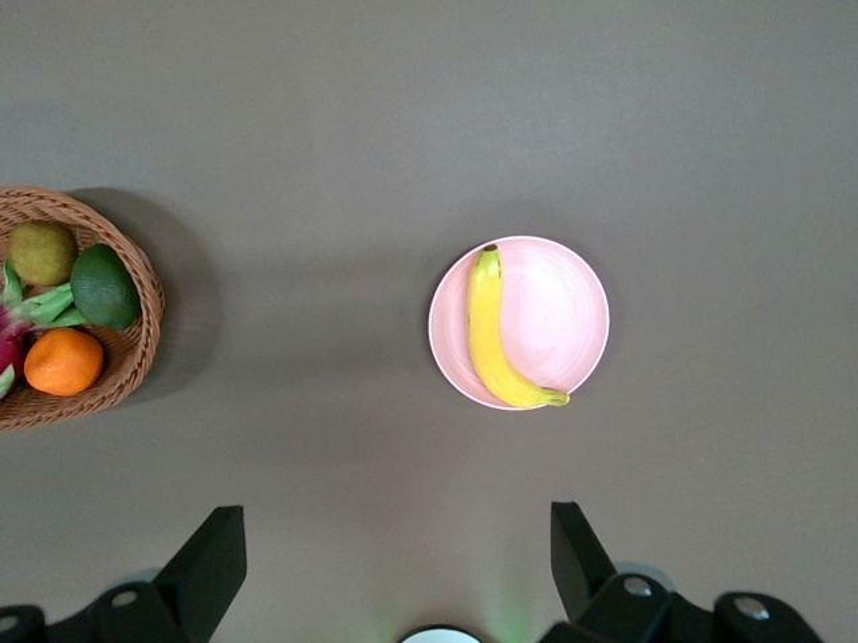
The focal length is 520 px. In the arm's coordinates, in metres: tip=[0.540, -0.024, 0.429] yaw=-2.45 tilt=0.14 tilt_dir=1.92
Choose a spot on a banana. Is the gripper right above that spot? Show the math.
Banana: at (502, 378)
Going straight down, the gripper lands at: (435, 283)
Error right in the image: about 0.073 m
Error up in the image: about -0.101 m
Image right, in the arm's axes = (cos(yaw), sin(yaw)) = (cos(-2.45), sin(-2.45)) = (-0.770, -0.638)
Image up, in the arm's axes = (-sin(yaw), cos(yaw)) = (0.638, -0.770)
Move = error right * image right + error up * image up = 0.073 * (-0.770, -0.638) + (-0.101) * (0.638, -0.770) = (-0.121, 0.031) m
Goal = tip + move = (0.540, -0.024) + (-0.121, 0.031) = (0.419, 0.007) m
Distance to move = sqrt((-0.121)^2 + 0.031^2) = 0.125 m
Lined up (within 0.02 m)? 0.125 >= 0.02, so no
